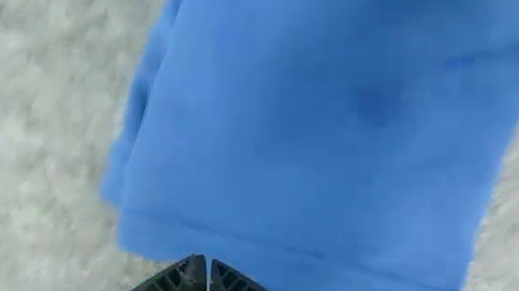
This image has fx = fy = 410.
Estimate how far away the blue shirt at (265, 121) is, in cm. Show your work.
Physical span ≈ 15.8 cm
Opposite edges: (129, 98), (501, 161)
Span in the image = √((501 - 129)² + (161 - 98)²) = 377 px
Depth = focal length × physical span / span in the image = 410 × 15.8 / 377 = 17.2 cm
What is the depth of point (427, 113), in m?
0.172
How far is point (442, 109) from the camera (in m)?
0.172
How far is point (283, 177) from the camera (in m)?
0.171
